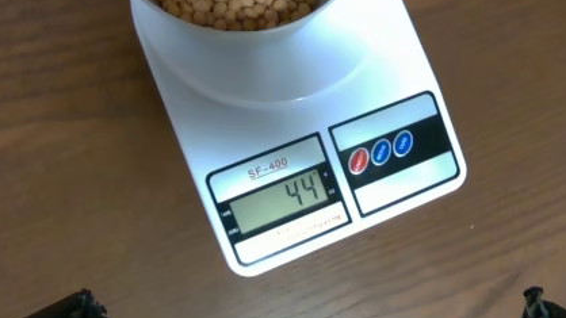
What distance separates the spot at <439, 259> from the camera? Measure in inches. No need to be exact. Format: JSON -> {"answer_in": 10}
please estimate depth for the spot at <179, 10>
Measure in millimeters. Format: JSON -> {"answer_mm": 220}
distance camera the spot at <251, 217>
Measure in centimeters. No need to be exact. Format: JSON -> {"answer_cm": 24}
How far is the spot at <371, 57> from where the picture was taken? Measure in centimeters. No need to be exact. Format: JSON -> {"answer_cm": 25}
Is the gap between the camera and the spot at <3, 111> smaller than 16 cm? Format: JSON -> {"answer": false}
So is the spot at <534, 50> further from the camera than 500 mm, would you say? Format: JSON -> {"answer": false}
